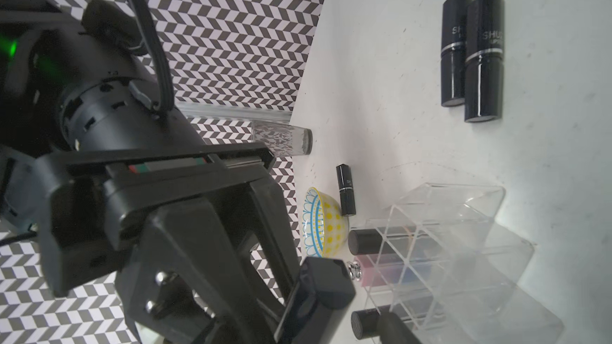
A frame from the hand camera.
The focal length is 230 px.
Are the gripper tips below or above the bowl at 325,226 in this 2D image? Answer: below
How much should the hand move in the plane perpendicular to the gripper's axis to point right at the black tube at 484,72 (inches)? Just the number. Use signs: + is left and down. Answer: -4.6, -3.2
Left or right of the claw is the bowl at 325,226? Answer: right
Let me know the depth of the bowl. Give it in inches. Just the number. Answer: 13.9
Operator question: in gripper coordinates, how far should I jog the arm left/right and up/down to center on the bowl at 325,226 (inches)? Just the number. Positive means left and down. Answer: -1.7, 4.8
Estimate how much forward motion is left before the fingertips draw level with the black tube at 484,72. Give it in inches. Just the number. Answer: 3.9
